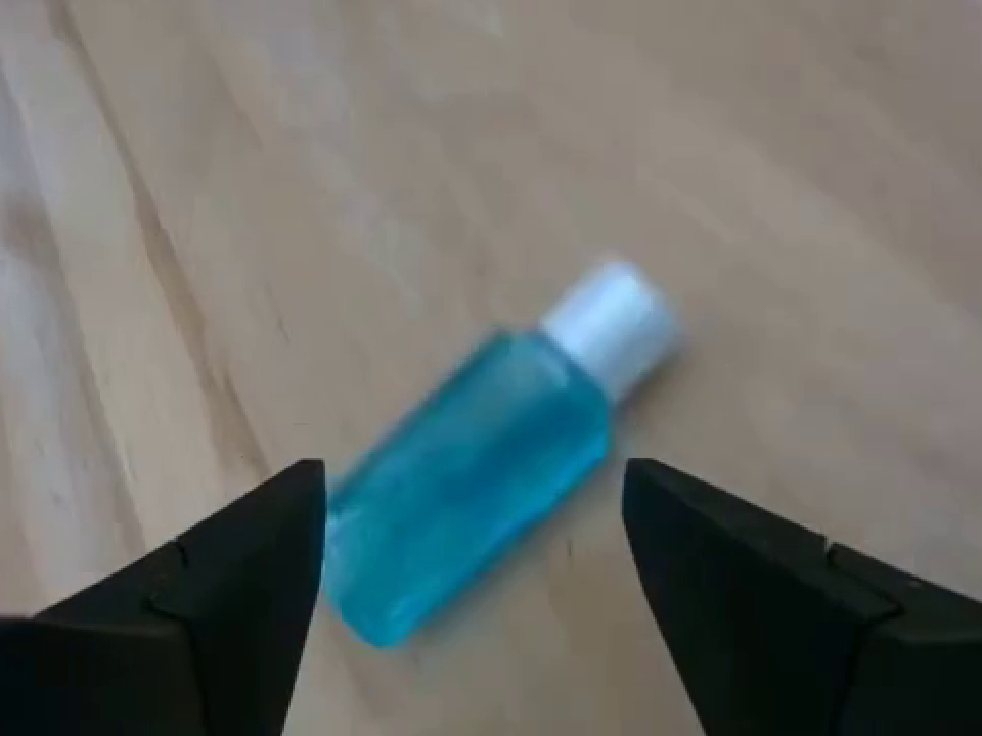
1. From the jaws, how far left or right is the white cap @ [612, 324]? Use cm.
3.1 centimetres right
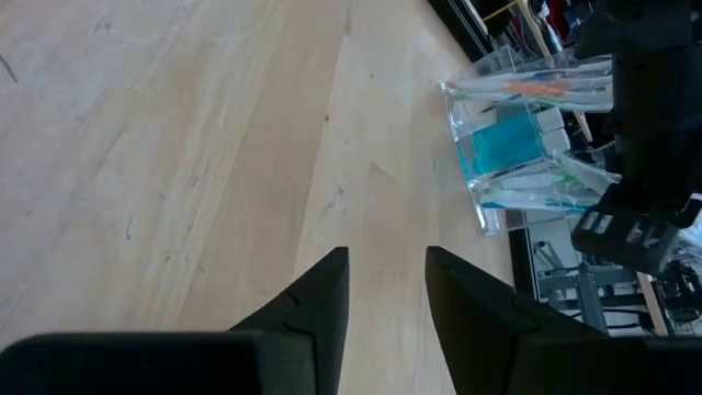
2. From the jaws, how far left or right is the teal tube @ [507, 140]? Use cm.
15.3 centimetres right
